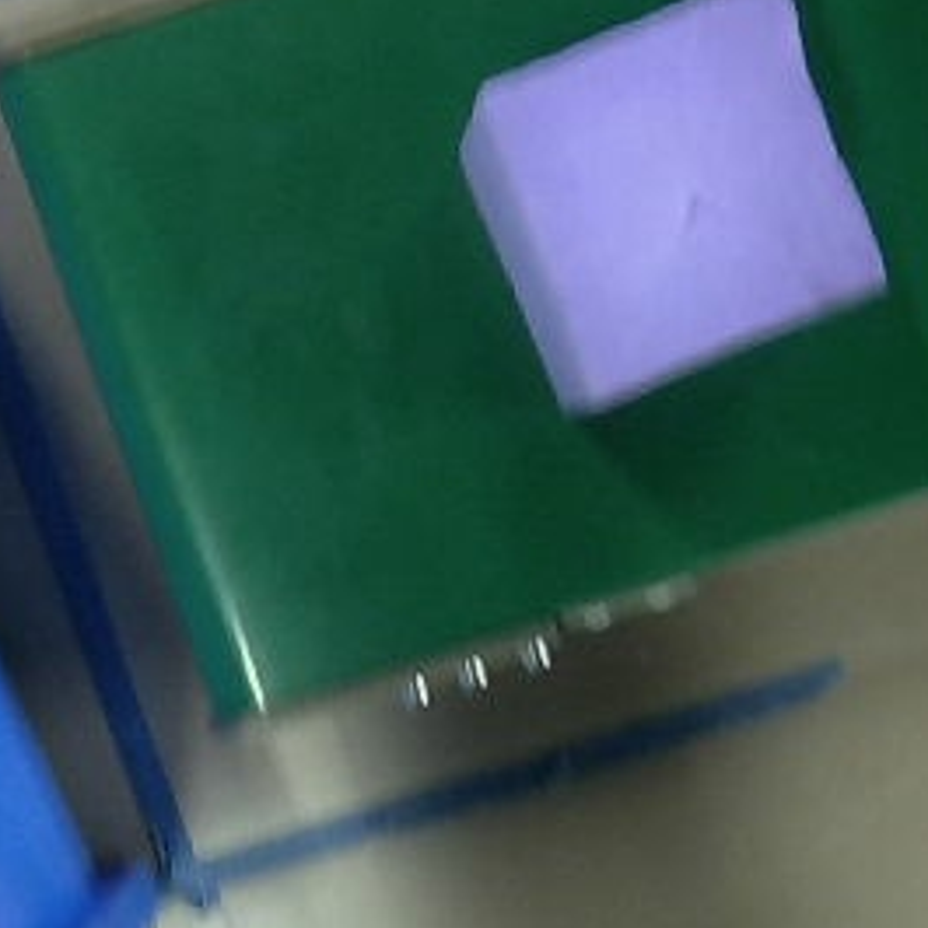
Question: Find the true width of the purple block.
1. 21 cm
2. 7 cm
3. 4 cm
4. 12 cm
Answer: 2.

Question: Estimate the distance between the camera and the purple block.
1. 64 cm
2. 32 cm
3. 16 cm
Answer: 2.

